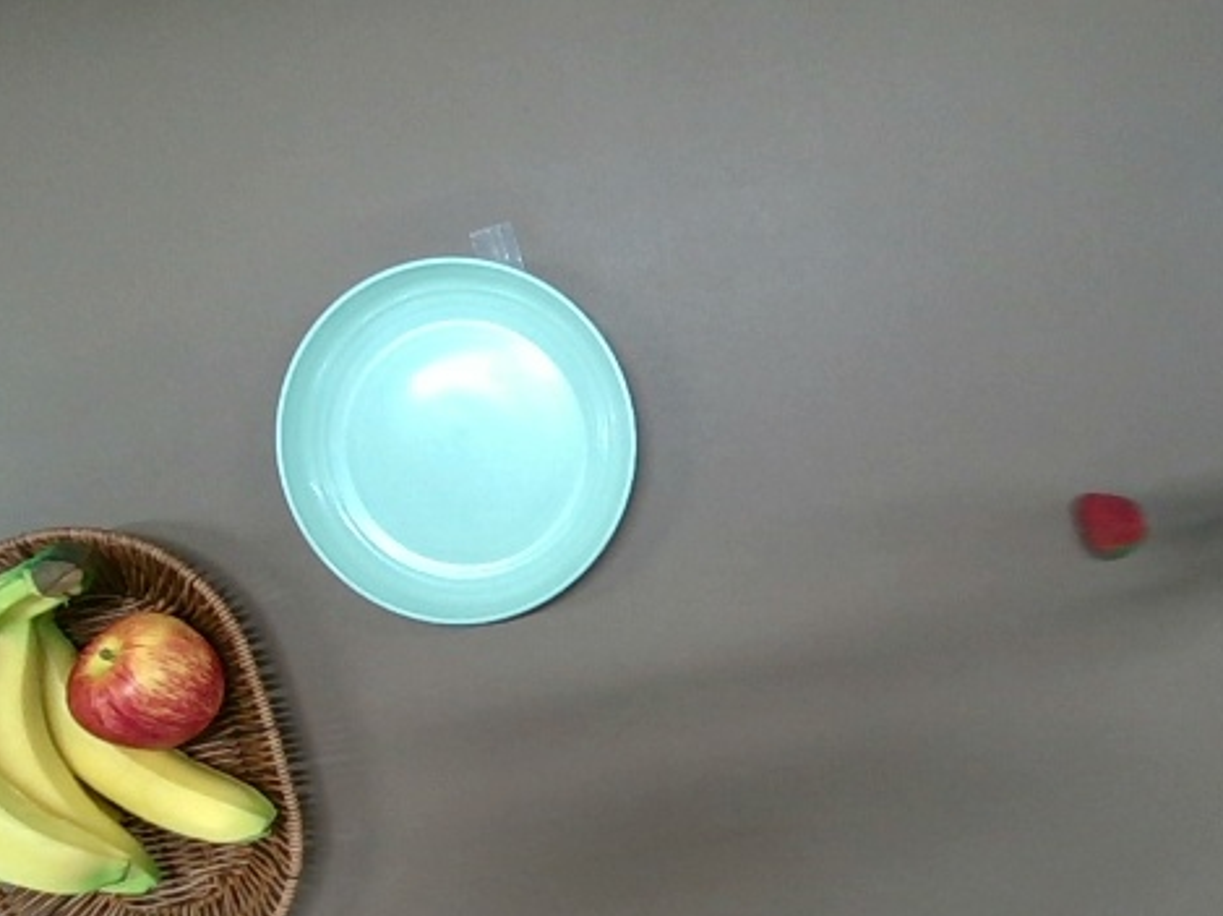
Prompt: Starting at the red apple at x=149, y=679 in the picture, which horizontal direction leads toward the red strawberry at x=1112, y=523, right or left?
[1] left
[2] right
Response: [2]

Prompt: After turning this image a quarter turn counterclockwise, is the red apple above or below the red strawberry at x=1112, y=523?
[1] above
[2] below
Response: [2]

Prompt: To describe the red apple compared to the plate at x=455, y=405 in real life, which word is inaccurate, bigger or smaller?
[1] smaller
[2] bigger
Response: [2]

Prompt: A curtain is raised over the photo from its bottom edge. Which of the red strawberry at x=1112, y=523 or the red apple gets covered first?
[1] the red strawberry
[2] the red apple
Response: [2]

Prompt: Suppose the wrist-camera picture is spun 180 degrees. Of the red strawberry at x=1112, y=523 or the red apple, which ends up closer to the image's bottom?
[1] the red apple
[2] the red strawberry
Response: [2]

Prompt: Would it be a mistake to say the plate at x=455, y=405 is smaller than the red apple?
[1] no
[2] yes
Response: [2]

